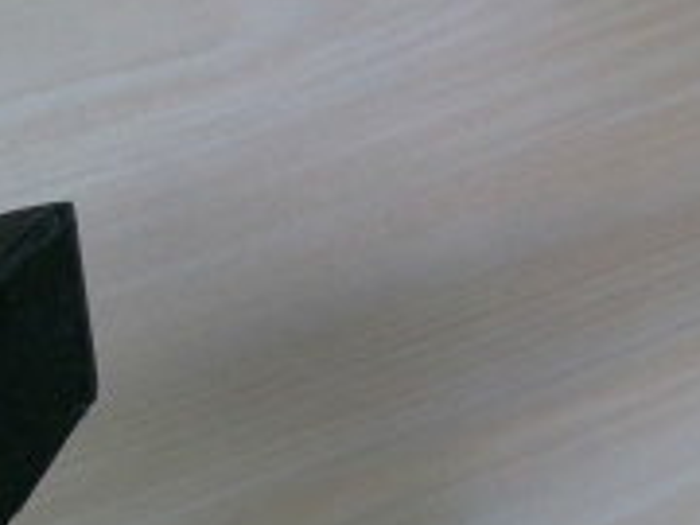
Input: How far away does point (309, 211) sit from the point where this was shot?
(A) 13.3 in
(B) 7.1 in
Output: B
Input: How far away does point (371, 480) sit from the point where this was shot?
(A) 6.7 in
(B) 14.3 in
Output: A
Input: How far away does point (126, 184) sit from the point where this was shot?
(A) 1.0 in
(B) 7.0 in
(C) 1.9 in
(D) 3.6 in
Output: B
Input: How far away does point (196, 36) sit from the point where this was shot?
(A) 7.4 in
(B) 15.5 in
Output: A
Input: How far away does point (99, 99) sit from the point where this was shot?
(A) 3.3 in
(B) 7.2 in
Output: B
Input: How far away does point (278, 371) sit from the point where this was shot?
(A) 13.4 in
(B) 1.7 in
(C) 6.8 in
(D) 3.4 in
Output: C
